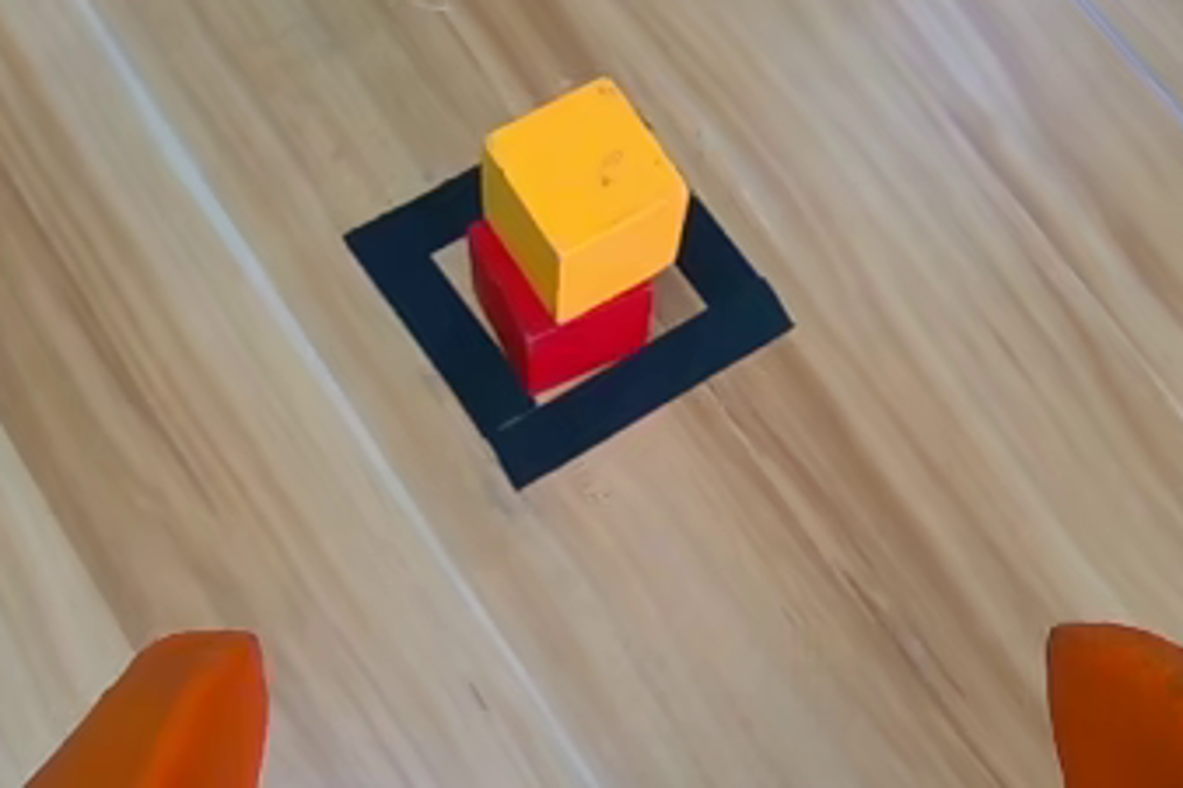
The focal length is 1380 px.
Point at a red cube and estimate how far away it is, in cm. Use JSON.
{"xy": [554, 351], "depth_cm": 39.9}
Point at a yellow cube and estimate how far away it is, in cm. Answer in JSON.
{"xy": [586, 201], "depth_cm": 35.0}
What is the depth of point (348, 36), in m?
0.452
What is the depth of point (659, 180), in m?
0.352
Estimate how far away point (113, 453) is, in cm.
41.1
